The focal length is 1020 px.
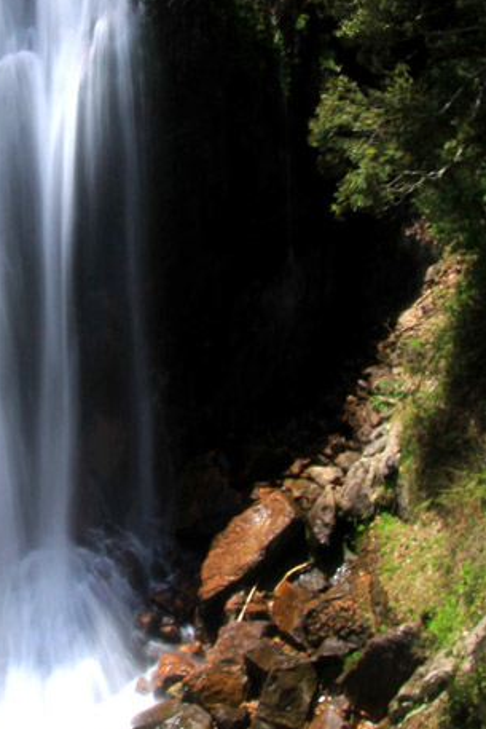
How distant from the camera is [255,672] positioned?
503 inches

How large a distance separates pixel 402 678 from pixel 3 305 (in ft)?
25.4

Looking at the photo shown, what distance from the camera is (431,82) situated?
41.8 feet

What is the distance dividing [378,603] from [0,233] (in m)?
7.57

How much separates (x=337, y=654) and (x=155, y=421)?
16.5 feet

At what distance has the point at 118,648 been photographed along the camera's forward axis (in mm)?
14365

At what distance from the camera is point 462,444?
1307 cm

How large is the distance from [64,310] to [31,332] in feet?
1.94

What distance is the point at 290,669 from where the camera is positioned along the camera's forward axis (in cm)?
1245

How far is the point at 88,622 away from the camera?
14663mm

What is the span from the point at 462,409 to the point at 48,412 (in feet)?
20.1

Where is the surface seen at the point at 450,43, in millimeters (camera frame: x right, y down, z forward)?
(2677, -4137, 12835)

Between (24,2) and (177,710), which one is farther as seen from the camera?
(24,2)

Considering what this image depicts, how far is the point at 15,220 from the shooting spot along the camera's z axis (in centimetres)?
1524

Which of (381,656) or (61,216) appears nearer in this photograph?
(381,656)

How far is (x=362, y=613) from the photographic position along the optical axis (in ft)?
42.1

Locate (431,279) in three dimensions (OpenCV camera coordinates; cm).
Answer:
(292, -132, 1581)

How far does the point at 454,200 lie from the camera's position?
505 inches

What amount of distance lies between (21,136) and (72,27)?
1.89 m

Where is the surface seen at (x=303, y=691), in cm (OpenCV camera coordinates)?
(70, 373, 1231)

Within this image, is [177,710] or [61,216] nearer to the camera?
[177,710]
